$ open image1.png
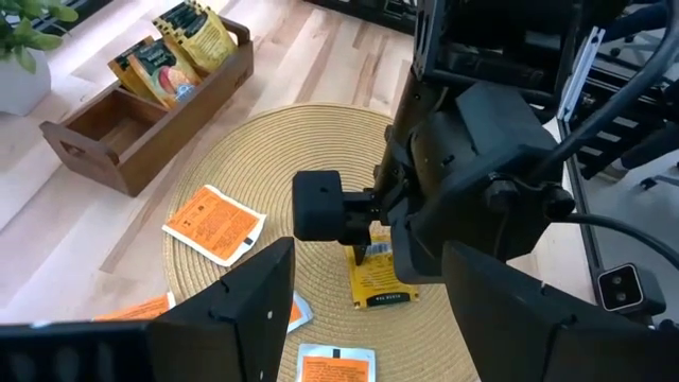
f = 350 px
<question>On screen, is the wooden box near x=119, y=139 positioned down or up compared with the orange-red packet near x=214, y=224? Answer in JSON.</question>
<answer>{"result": "up"}</answer>
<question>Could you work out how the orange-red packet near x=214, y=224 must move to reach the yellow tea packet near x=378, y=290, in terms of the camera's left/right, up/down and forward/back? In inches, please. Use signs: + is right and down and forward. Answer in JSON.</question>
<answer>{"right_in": 6.3, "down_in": 2.5, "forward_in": -0.2}</answer>
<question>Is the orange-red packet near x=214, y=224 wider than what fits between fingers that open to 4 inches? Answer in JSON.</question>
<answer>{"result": false}</answer>
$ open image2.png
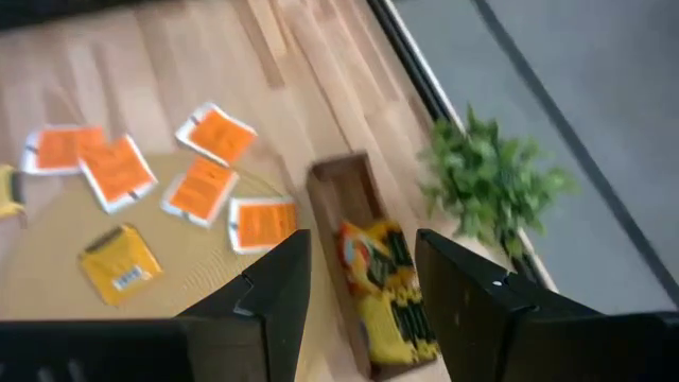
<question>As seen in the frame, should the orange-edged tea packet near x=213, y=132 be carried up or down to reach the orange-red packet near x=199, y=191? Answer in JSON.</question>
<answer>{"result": "down"}</answer>
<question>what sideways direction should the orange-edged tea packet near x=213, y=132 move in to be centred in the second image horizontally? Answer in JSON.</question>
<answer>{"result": "right"}</answer>
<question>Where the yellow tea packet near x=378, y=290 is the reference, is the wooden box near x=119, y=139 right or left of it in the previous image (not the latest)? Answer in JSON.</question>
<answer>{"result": "left"}</answer>
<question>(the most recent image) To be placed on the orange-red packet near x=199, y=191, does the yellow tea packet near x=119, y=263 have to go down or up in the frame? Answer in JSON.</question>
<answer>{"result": "up"}</answer>
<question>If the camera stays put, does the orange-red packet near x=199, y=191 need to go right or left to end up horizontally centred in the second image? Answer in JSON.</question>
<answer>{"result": "right"}</answer>
